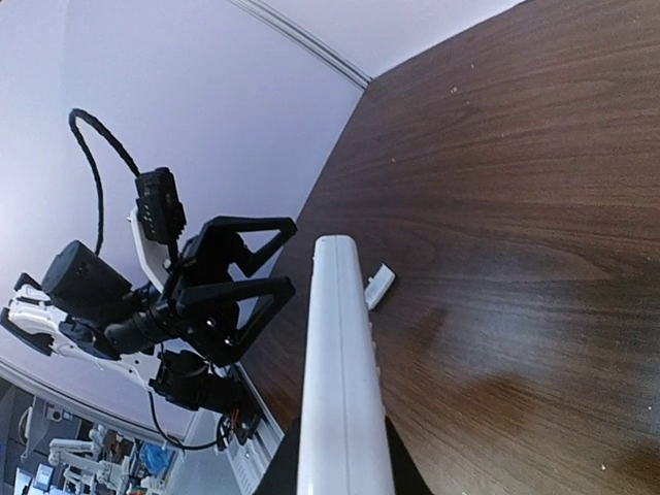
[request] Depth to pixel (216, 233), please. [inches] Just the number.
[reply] 12.3
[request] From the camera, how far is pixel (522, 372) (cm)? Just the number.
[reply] 20.8
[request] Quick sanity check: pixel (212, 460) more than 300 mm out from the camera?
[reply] yes
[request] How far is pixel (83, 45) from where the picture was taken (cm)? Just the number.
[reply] 54.8
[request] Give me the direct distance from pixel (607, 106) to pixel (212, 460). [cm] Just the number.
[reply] 75.1
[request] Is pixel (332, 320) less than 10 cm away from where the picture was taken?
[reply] yes
